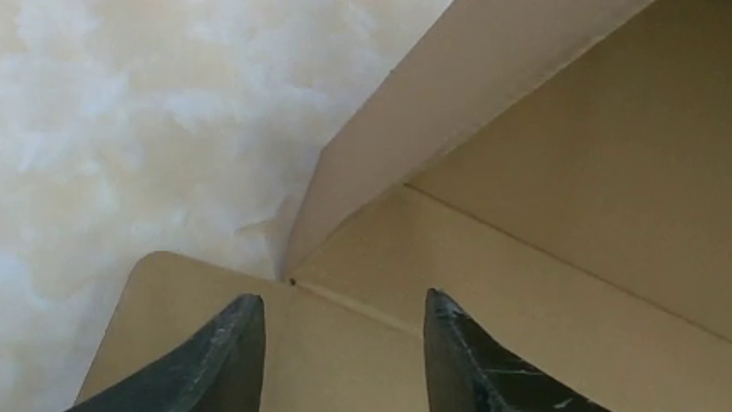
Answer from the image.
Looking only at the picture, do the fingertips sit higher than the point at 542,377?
Yes.

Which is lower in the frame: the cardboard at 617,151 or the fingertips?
The fingertips.

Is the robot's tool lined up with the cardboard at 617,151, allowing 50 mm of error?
No.

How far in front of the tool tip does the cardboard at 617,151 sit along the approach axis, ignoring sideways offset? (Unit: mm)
68 mm.

